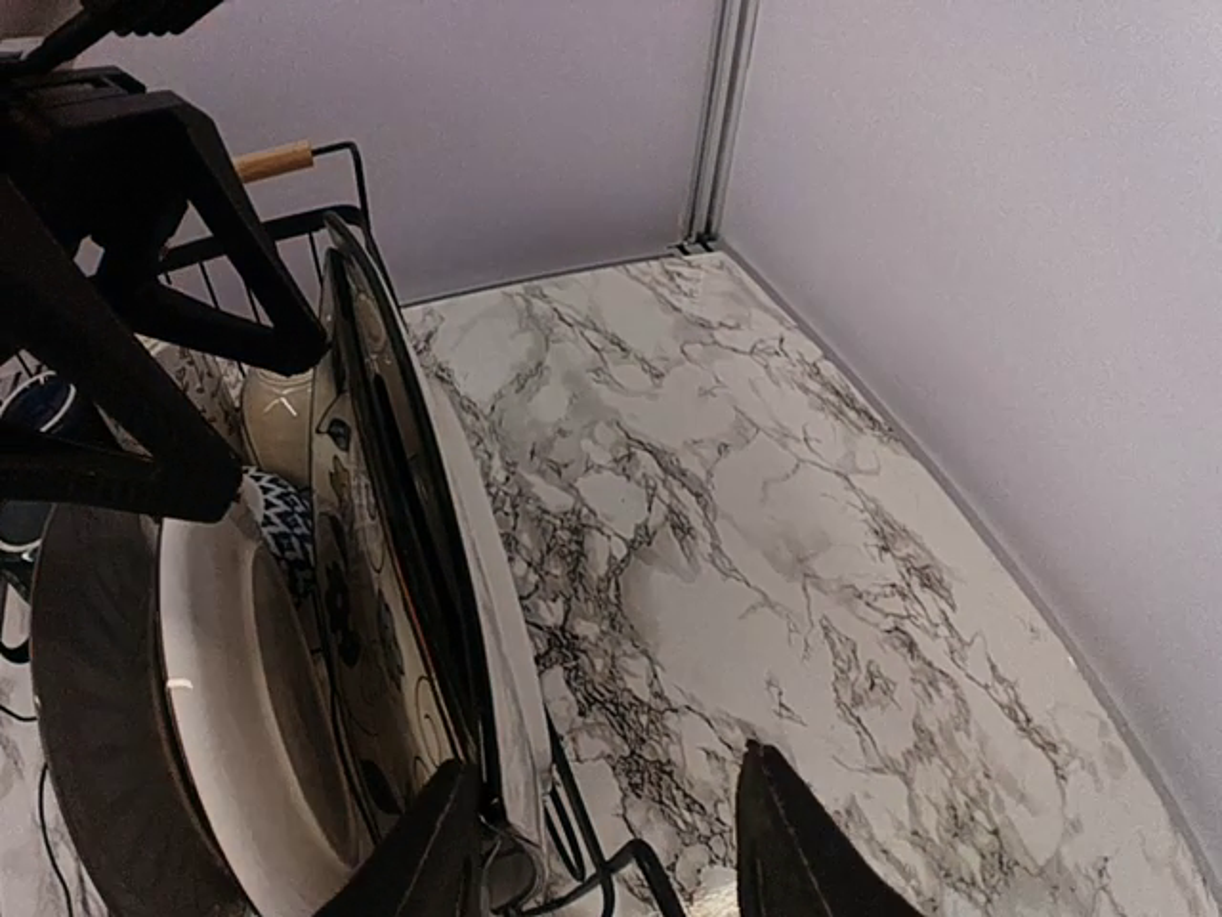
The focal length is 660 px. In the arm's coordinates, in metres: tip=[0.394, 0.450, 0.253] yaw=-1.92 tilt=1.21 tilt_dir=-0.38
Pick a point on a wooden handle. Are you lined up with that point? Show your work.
Wooden handle: pixel (291, 157)
Where the gripper would land if lowered vertically: (560, 903)
Gap right in the image ≈ -0.186 m
Gap up in the image ≈ 0.357 m
Image right, in the arm's axes = (cos(yaw), sin(yaw)) = (cos(-1.92), sin(-1.92)) = (-0.342, -0.940)
Image up, in the arm's axes = (-sin(yaw), cos(yaw)) = (0.940, -0.342)
Move = gap right * image right + gap up * image up = -0.186 * (-0.342, -0.940) + 0.357 * (0.940, -0.342) = (0.399, 0.053) m
Target = tip + move = (0.394, 0.450) + (0.399, 0.053) = (0.793, 0.503) m
Distance to move = sqrt(0.399^2 + 0.053^2) = 0.403 m
Lined up (within 0.02 m)? 0.403 >= 0.02, so no
